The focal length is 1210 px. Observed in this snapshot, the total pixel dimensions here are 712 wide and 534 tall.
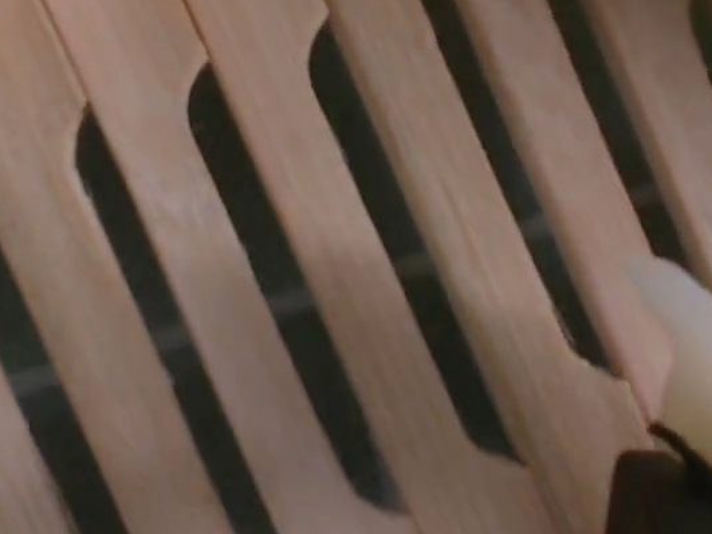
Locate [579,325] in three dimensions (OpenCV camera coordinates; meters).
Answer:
(0.025, 0.007, 0.137)

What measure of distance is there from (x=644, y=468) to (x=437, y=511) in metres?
0.031

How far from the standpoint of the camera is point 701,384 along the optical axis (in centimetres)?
11.7

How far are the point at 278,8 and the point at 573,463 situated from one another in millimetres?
60

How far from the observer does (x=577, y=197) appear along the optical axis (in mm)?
137

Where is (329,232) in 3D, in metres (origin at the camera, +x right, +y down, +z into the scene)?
(-0.003, -0.004, 0.132)

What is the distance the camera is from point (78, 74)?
127 millimetres

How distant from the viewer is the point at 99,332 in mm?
127

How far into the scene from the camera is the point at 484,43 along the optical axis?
0.136 m

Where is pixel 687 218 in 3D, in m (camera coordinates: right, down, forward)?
(0.038, -0.006, 0.139)

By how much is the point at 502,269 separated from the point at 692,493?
3.9 cm

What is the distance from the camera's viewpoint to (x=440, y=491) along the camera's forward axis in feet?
0.437

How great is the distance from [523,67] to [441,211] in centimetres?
1.9

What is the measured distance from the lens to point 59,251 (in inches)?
4.99

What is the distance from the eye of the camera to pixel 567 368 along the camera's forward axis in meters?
0.136

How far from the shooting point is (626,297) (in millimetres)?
137

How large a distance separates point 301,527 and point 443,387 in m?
0.022

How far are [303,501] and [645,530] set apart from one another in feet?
0.145
